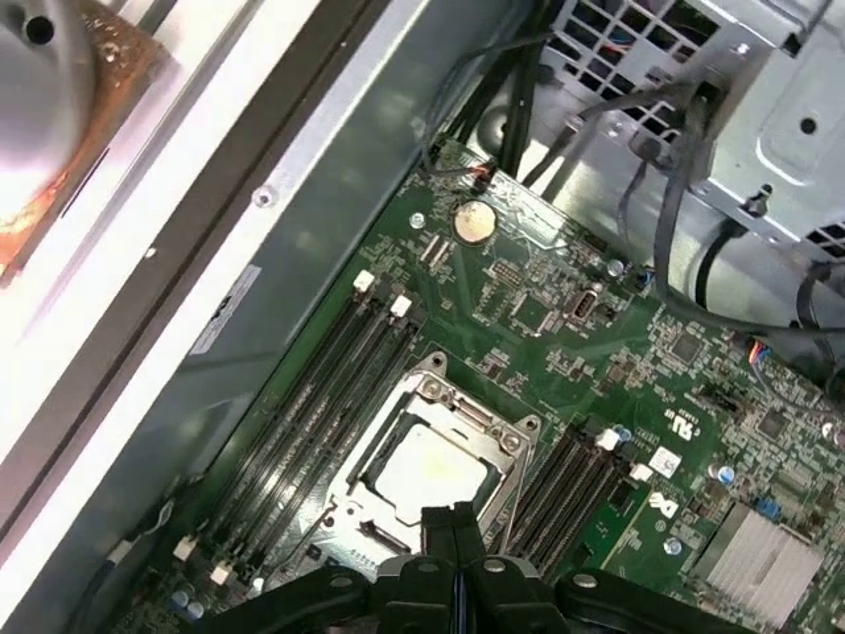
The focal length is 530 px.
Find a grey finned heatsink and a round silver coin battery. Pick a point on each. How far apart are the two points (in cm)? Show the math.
Grey finned heatsink: at (759, 562), depth ≈ 24.8 cm
Round silver coin battery: at (474, 222), depth ≈ 25.3 cm
Gap across the image ≈ 21.2 cm
Depth gap = 25.3 − 24.8 = 0.5 cm
Straight-line distance = √(gap across the image² + depth gap²) = √(21.2² + 0.5²) = 21.2 cm
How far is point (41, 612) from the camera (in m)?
0.165
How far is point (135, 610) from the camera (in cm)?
25.1
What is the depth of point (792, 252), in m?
0.278
